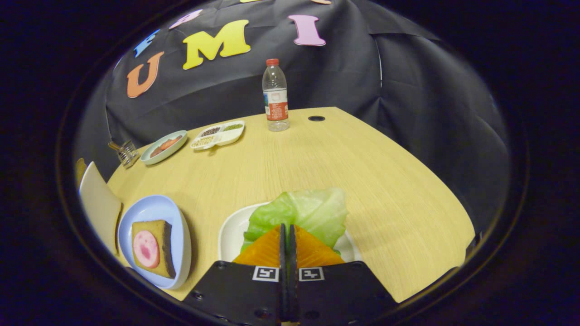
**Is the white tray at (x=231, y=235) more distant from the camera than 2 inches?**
Yes.

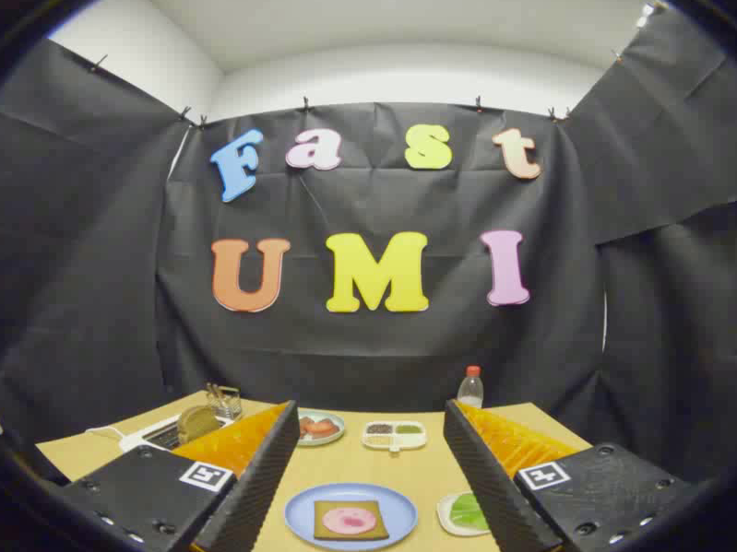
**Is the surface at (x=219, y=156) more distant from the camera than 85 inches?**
No.

